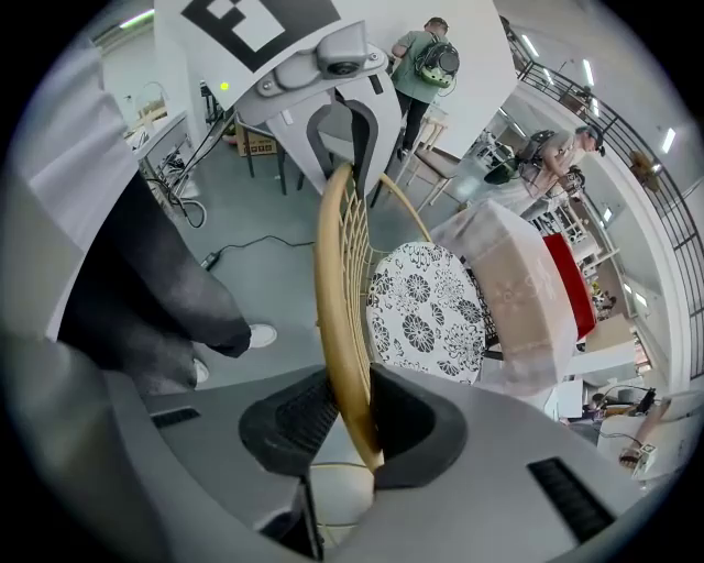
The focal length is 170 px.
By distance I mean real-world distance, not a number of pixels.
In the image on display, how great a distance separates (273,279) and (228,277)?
0.817 ft

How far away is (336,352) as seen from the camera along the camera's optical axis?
0.085 metres

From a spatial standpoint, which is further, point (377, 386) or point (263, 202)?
point (263, 202)

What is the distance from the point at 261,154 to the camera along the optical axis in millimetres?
1125

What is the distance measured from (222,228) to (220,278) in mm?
343

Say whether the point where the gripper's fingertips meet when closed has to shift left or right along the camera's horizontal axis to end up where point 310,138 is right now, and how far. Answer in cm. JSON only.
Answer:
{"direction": "left", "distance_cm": 2.9}

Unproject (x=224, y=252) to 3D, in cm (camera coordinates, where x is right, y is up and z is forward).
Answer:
(-73.6, 16.9, 78.3)

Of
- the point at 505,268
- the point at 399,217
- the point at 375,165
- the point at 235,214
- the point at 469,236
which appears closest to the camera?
the point at 375,165

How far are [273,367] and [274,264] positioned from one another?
1.717 feet

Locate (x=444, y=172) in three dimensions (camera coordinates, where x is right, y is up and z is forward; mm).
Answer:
(686, 849, 1042)

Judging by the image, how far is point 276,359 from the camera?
67.9cm

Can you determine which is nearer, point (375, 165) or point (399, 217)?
point (375, 165)

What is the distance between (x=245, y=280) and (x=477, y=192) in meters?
3.219

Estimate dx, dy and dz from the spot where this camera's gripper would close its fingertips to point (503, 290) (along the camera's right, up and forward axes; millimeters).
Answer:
(469, 27, 310)

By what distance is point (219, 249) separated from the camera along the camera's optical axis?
2.559 feet

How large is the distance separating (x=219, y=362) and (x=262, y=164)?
1.437 m

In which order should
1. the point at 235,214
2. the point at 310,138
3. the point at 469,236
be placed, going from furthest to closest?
the point at 235,214 > the point at 469,236 > the point at 310,138

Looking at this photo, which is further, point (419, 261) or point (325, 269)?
point (419, 261)

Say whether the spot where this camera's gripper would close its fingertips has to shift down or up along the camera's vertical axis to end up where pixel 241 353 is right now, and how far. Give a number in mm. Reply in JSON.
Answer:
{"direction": "down", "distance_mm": 247}

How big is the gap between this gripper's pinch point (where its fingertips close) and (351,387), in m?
0.027

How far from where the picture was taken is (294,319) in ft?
2.527

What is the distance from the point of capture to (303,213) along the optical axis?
1004 millimetres

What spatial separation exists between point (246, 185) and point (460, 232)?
1.369 metres

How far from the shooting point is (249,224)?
0.880m

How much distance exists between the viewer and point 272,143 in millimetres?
1072

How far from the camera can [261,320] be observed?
722 millimetres

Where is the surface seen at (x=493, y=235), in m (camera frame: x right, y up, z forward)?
(0.444, 0.150, 0.433)
